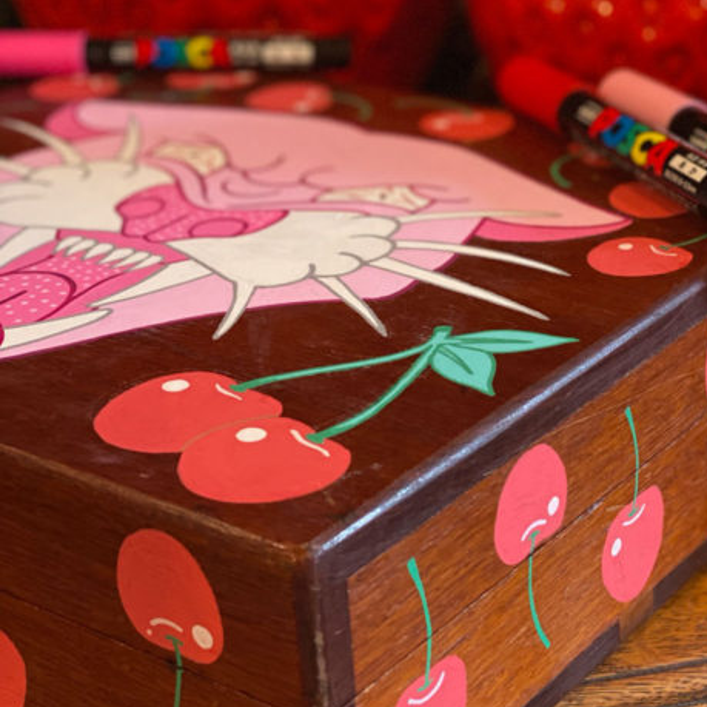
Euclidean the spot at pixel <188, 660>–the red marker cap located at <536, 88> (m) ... 0.241
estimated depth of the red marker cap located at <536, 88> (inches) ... 26.4
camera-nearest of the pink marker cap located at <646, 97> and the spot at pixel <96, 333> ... spot at pixel <96, 333>
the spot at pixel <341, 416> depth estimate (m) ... 0.507
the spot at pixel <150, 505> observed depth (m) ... 0.482
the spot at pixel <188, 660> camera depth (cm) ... 49.5
